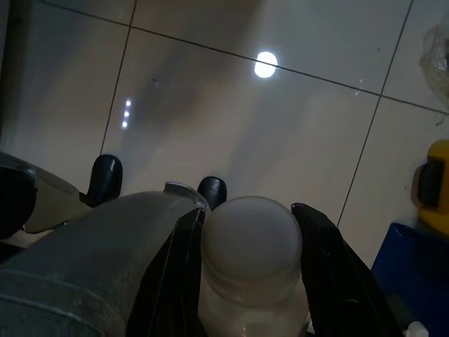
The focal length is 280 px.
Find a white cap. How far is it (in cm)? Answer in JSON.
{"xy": [251, 241], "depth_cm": 9.2}
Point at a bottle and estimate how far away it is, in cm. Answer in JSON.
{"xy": [251, 293], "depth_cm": 9.0}
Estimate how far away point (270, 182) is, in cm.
61.8
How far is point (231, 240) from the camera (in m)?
0.093
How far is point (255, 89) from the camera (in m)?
0.605
